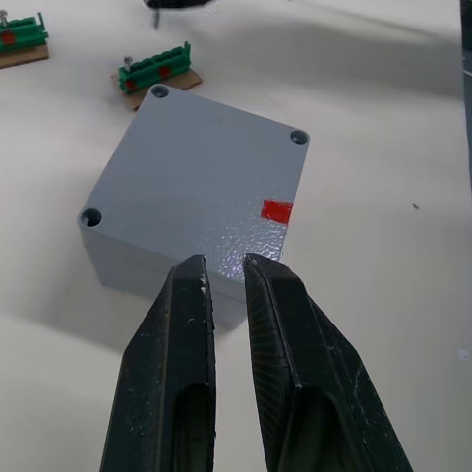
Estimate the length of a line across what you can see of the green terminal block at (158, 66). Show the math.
Physical size: about 4.5 cm
Opposite edges: (119, 82), (189, 55)
Size in pixels = sqrt((189 - 119)^2 + (82 - 55)^2) = 75 px
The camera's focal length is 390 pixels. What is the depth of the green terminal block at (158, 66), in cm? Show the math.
Distance from the camera = focal length * physical size / size in pixels = 390 * 4.5 / 75 = 23.4 cm
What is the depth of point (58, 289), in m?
0.176
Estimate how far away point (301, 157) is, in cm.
15.6
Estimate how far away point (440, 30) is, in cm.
30.5
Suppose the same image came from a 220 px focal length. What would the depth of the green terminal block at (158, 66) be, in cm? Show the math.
Distance from the camera = focal length * physical size / size in pixels = 220 * 4.5 / 75 = 13.2 cm
